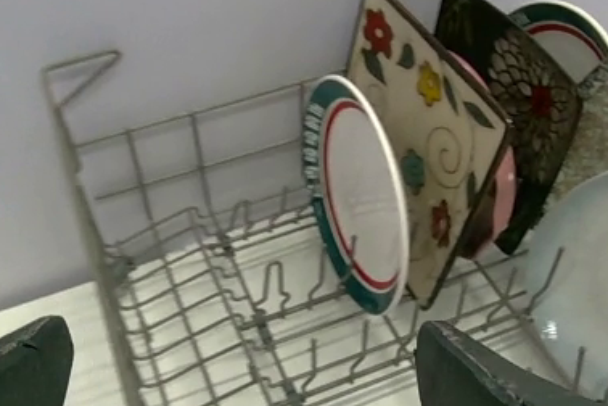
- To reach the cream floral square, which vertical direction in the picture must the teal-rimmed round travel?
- Up.
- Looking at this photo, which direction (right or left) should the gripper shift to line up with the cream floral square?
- Right.
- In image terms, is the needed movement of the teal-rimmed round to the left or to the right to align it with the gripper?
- Left.
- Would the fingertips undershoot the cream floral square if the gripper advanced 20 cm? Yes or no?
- Yes.
